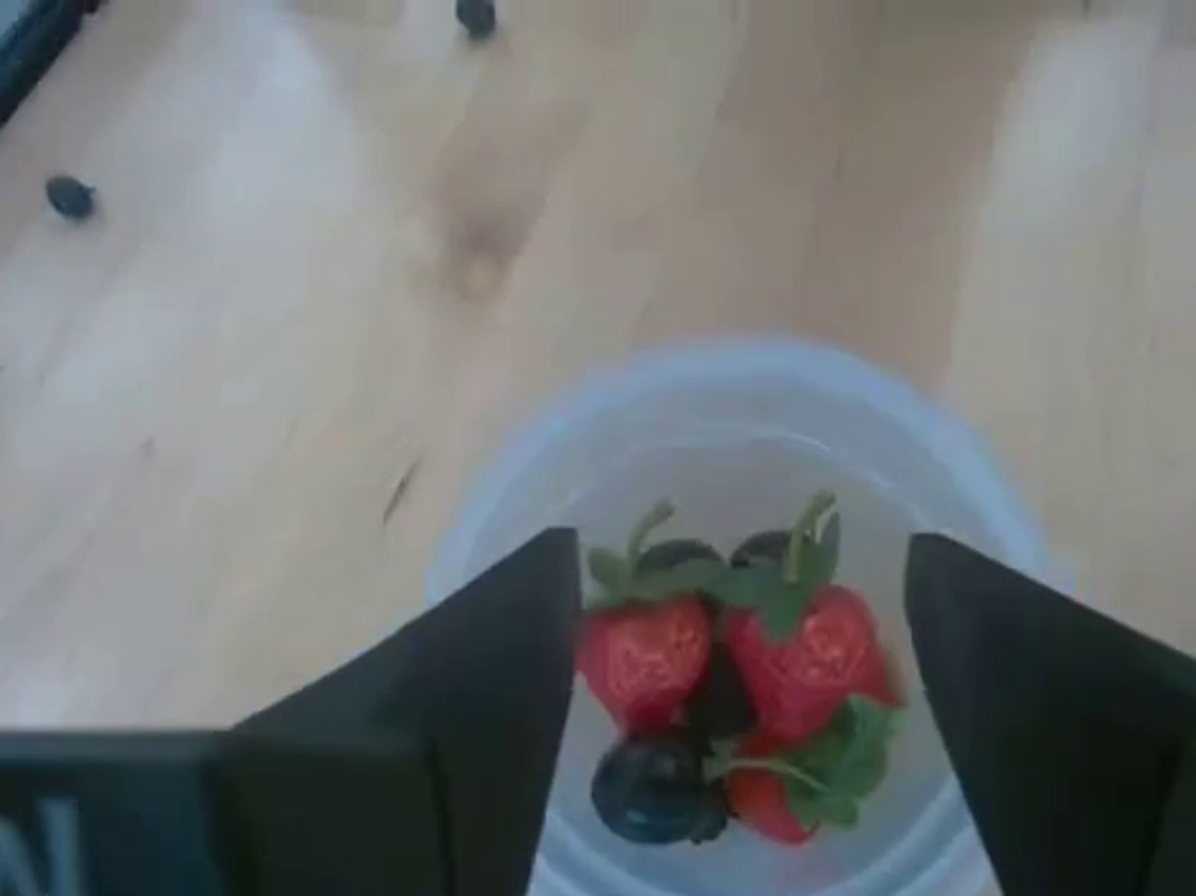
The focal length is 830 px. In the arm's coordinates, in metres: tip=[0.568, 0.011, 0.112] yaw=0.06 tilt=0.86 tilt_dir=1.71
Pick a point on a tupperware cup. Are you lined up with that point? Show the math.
Tupperware cup: at (730, 435)
Where the gripper would land if lowered vertically: (746, 701)
Offset right in the image ≈ 0.000 m
Offset up in the image ≈ 0.045 m
Image right, in the arm's axes = (cos(yaw), sin(yaw)) = (cos(0.06), sin(0.06)) = (0.998, 0.060)
Image up, in the arm's axes = (-sin(yaw), cos(yaw)) = (-0.060, 0.998)
Move = offset right * image right + offset up * image up = 0.000 * (0.998, 0.060) + 0.045 * (-0.060, 0.998) = (-0.003, 0.045) m
New position = tip + move = (0.568, 0.011) + (-0.003, 0.045) = (0.565, 0.056) m
Distance to move = sqrt((-0.003)^2 + 0.045^2) = 0.045 m
Lined up (within 0.02 m)? 0.045 >= 0.02, so no
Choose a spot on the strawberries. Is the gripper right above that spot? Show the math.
Strawberries: at (806, 666)
Where the gripper would land if lowered vertically: (746, 701)
Offset right in the image ≈ 0.012 m
Offset up in the image ≈ 0.005 m
Image right, in the arm's axes = (cos(yaw), sin(yaw)) = (cos(0.06), sin(0.06)) = (0.998, 0.060)
Image up, in the arm's axes = (-sin(yaw), cos(yaw)) = (-0.060, 0.998)
Move = offset right * image right + offset up * image up = 0.012 * (0.998, 0.060) + 0.005 * (-0.060, 0.998) = (0.012, 0.006) m
New position = tip + move = (0.568, 0.011) + (0.012, 0.006) = (0.580, 0.017) m
Distance to move = sqrt(0.012^2 + 0.006^2) = 0.013 m
Lined up (within 0.02 m)? 0.013 < 0.02, so yes
